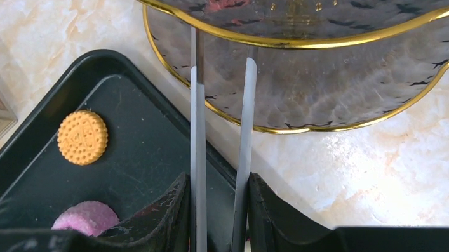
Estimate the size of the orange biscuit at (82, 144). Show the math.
Real size ≈ 4.8 cm
Opposite edges: (82, 110), (82, 165)
Apparent size = 165 - 110 = 55 px
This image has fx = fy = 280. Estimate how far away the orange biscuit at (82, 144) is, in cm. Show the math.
Distance = focal length · real size / apparent size = 280 · 4.8 / 55 = 24.4 cm
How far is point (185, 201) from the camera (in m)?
0.115
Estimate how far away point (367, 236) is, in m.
0.035
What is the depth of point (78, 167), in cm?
25.5
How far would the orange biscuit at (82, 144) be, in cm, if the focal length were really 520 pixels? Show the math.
Distance = focal length · real size / apparent size = 520 · 4.8 / 55 = 45.4 cm
